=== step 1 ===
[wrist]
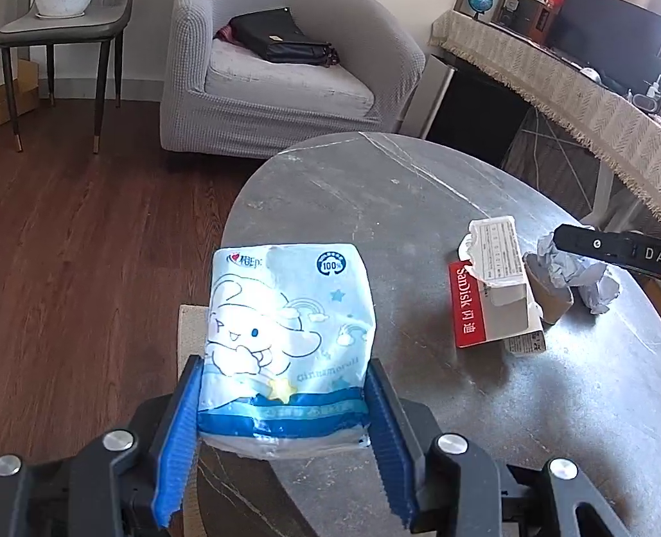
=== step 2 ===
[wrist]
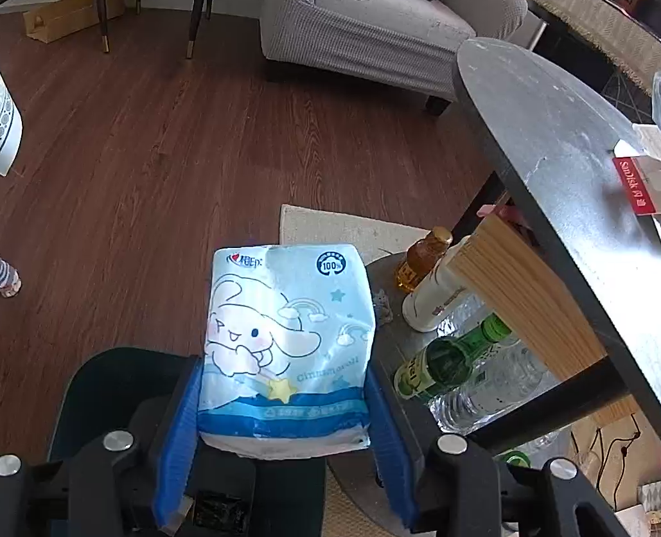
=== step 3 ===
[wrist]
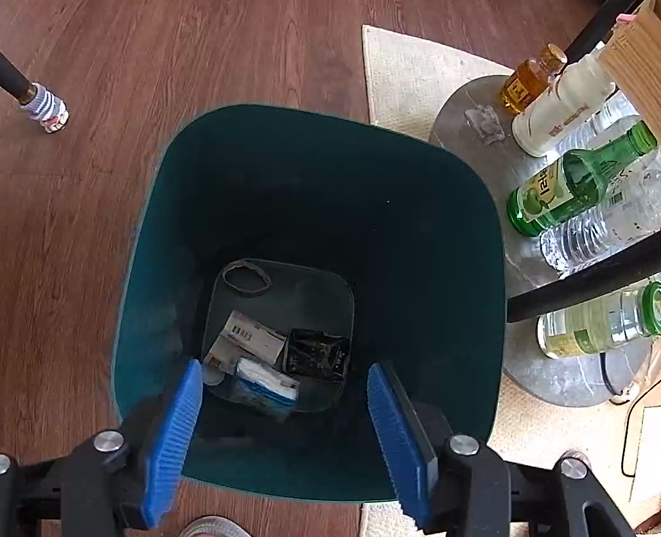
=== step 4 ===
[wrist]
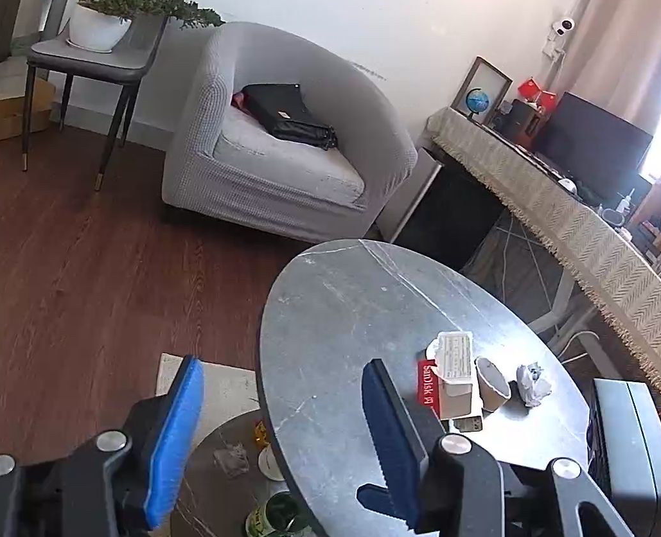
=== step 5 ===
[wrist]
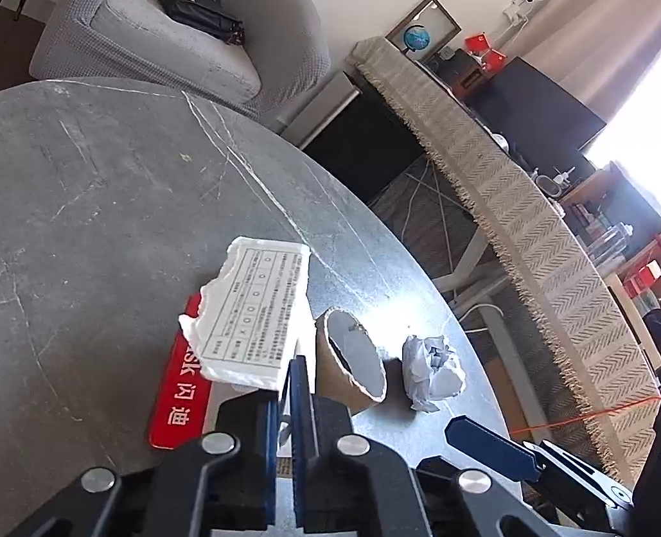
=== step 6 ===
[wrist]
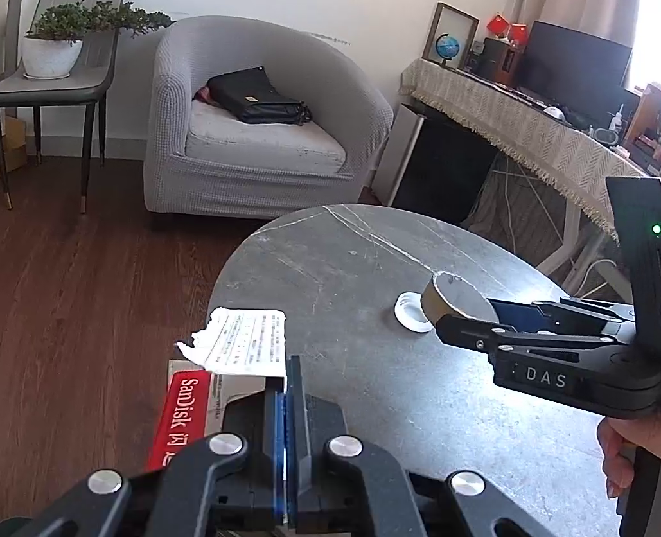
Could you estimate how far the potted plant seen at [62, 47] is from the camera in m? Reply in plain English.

Looking through the camera, the potted plant seen at [62, 47] is about 0.880 m away.

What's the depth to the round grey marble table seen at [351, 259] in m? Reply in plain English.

From the lens, the round grey marble table seen at [351, 259] is about 0.390 m away.

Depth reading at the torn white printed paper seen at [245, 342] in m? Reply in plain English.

The depth of the torn white printed paper seen at [245, 342] is 0.116 m.

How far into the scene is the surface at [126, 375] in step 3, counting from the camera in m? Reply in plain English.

The distance from the camera to the surface at [126, 375] in step 3 comes out to 0.186 m.

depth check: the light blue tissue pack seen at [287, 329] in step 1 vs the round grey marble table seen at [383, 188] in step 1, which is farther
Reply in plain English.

Ranking the light blue tissue pack seen at [287, 329] in step 1 and the round grey marble table seen at [383, 188] in step 1 by depth, the farther comes out as the round grey marble table.

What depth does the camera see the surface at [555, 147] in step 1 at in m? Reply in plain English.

The distance from the camera to the surface at [555, 147] in step 1 comes out to 1.464 m.

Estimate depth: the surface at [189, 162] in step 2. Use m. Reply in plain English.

The z-distance from the camera to the surface at [189, 162] in step 2 is 0.823 m.

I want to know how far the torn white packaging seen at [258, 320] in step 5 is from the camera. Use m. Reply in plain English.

The z-distance from the camera to the torn white packaging seen at [258, 320] in step 5 is 0.117 m.

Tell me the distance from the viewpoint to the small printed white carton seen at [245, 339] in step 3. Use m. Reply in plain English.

Looking through the camera, the small printed white carton seen at [245, 339] in step 3 is about 0.454 m away.

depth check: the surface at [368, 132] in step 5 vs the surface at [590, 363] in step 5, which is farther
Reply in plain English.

Depth comparison of the surface at [368, 132] in step 5 and the surface at [590, 363] in step 5: the farther is the surface at [368, 132] in step 5.

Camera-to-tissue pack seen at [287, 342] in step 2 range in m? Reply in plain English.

Looking through the camera, the tissue pack seen at [287, 342] in step 2 is about 0.122 m away.

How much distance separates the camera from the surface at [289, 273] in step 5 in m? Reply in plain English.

From the lens, the surface at [289, 273] in step 5 is about 0.137 m away.

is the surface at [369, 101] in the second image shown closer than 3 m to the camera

yes

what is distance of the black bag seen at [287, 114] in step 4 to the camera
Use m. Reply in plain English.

The black bag seen at [287, 114] in step 4 sits 1.255 m from the camera.

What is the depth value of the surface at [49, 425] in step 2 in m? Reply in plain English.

Looking through the camera, the surface at [49, 425] in step 2 is about 0.447 m away.

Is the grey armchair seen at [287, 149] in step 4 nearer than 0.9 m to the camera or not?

no

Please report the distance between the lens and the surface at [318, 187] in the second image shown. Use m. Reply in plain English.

Along the camera's viewing axis, the surface at [318, 187] in the second image shown is 0.892 m out.

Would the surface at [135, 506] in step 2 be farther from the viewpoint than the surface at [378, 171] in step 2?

no

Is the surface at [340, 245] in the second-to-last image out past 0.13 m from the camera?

yes

